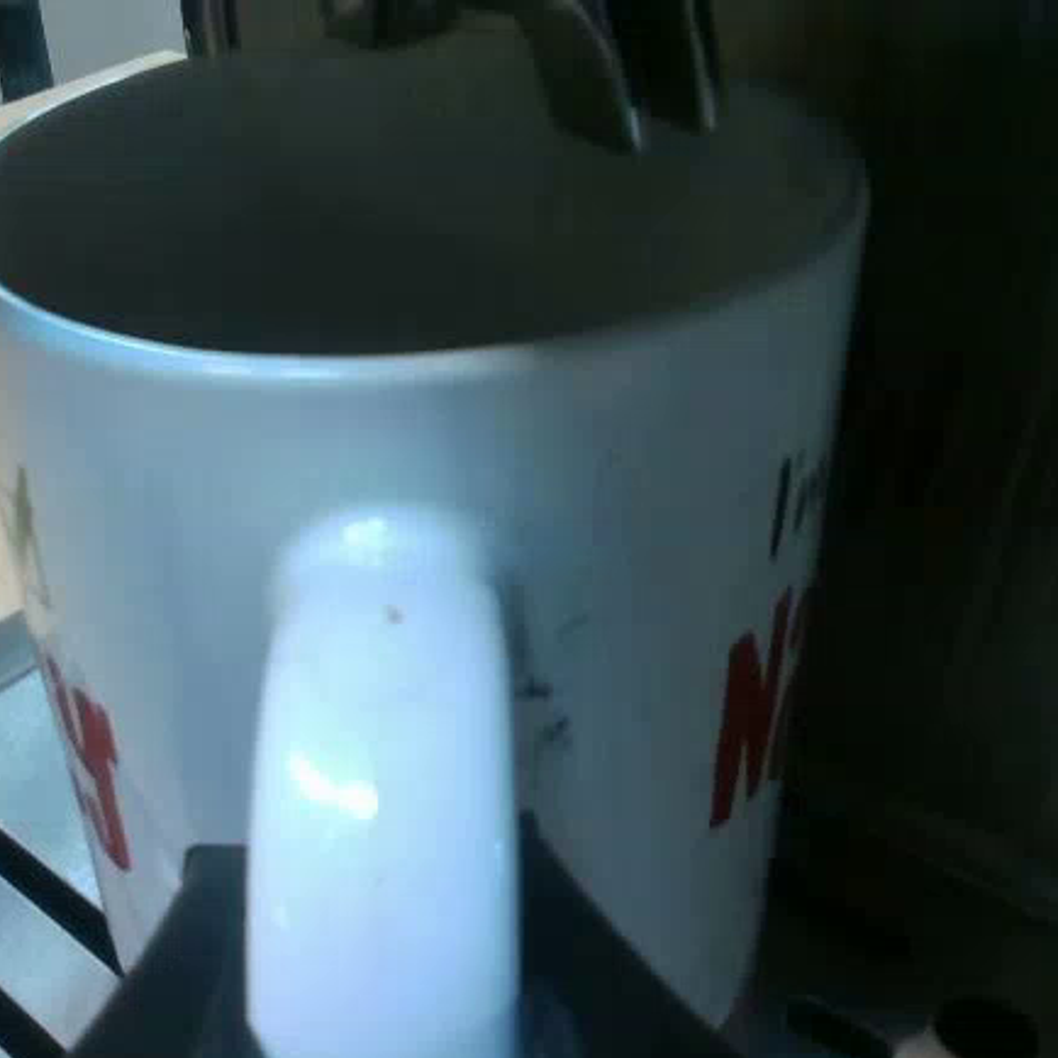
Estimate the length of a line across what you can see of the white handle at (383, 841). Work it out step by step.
Real size ≈ 1.6 cm
Opposite edges: (252, 841), (515, 841)
Apparent size = 515 − 252 = 263 px
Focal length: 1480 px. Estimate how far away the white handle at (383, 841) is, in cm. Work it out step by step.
Depth = focal length × real size ÷ apparent size = 1480 × 1.6 ÷ 263 = 9.0 cm
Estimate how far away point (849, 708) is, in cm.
19.1
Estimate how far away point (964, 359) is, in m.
0.158
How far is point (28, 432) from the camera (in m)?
0.128
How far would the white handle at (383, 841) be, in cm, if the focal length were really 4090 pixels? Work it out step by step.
Depth = focal length × real size ÷ apparent size = 4090 × 1.6 ÷ 263 = 24.9 cm
